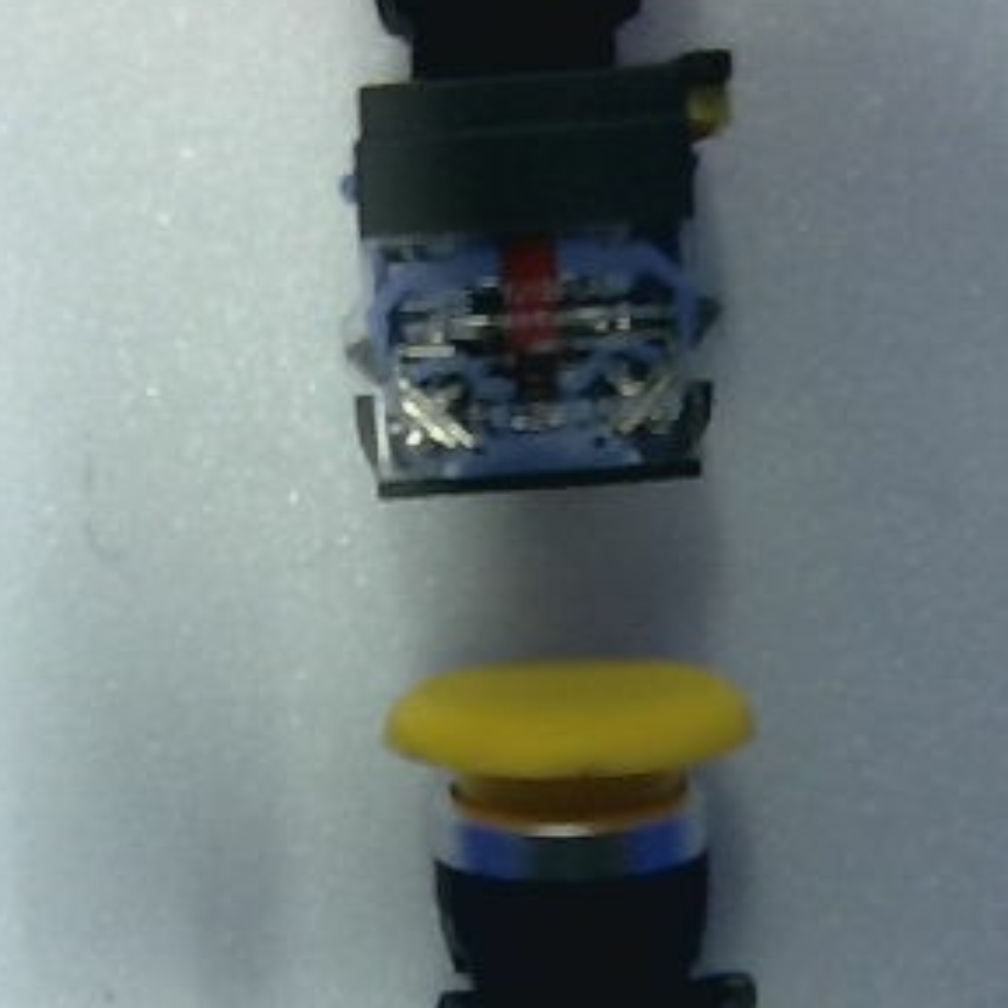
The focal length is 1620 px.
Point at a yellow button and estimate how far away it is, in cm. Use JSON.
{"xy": [540, 722], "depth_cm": 16.4}
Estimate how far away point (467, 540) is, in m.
0.19
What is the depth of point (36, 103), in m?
0.18
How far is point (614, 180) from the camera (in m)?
0.15
